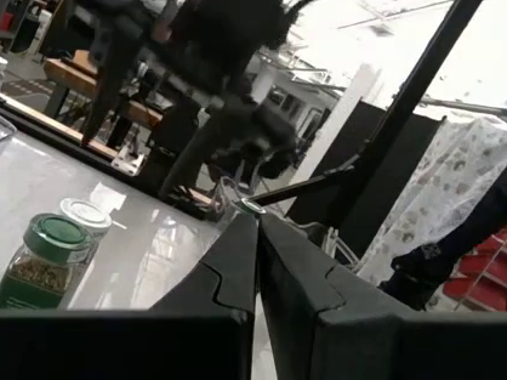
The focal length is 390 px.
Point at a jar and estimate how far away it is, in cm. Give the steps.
Position in the image: (44, 266)
Opposite edges: (13, 256), (69, 282)
Apparent size = √((69 - 13)² + (282 - 256)²) = 62 px
Actual size ≈ 4.1 cm
Distance from the camera = focal length · actual size / apparent size = 390 · 4.1 / 62 = 25.8 cm
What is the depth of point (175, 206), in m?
0.79
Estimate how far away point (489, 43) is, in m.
3.47
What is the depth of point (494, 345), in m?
0.03
